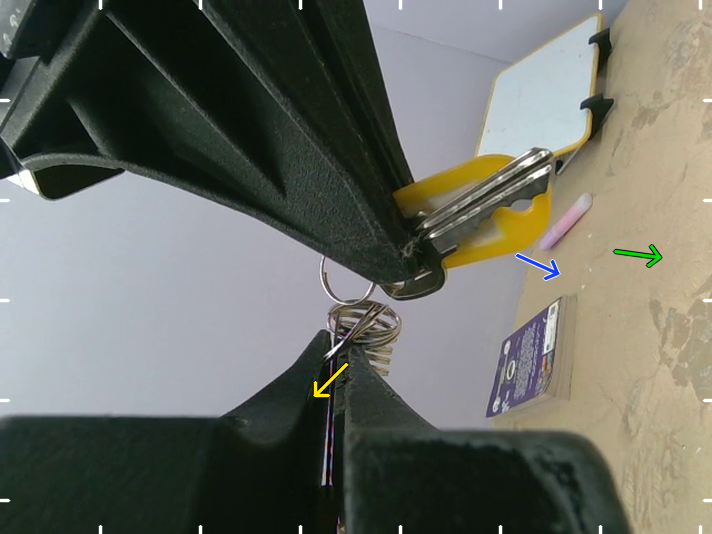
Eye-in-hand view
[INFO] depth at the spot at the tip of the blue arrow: 24.4 in
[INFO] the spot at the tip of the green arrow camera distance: 15.5 in
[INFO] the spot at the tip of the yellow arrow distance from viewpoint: 3.7 in
